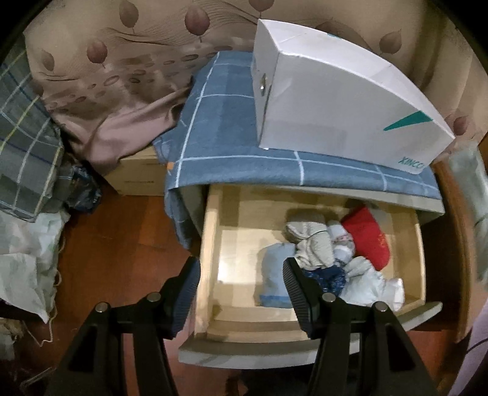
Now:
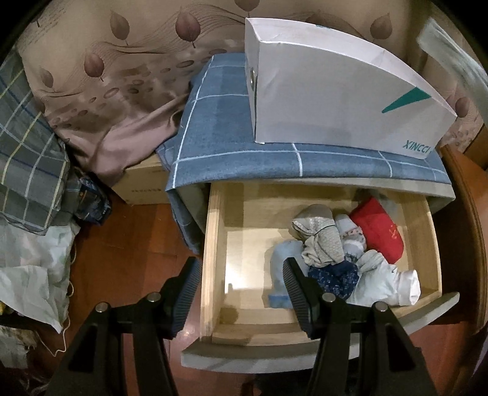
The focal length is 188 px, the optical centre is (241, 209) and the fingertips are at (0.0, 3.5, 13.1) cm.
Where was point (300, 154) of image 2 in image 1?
[302, 163]
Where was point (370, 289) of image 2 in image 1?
[357, 293]
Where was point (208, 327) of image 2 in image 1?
[202, 324]
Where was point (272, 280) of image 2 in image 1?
[263, 280]
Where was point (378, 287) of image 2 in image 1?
[364, 292]
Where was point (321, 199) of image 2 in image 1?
[315, 204]
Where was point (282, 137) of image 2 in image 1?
[286, 144]
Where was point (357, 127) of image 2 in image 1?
[358, 141]
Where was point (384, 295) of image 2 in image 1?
[370, 300]
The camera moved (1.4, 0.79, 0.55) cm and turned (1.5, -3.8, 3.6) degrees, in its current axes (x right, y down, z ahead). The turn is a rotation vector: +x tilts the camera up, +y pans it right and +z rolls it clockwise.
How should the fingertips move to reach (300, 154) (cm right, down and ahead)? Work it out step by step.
In image 1: (302, 163)
Lens distortion: too large to triangulate
Depth: about 18.7 cm
Right of the camera: about 6.3 cm
Down from the camera: about -5.9 cm
From the fingertips = (right, down, depth) - fingertips = (6.3, -5.9, 18.7) - (0.0, 3.5, 13.1) = (6.3, -9.4, 5.6) cm
Between the fingers? no
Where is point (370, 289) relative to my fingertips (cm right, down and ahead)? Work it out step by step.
In image 1: (357, 293)
Lens distortion: too large to triangulate
Depth: about 20.0 cm
Right of the camera: about 18.2 cm
Down from the camera: about 11.3 cm
From the fingertips = (right, down, depth) - fingertips = (18.2, 11.3, 20.0) - (0.0, 3.5, 13.1) = (18.2, 7.8, 6.9) cm
Between the fingers? no
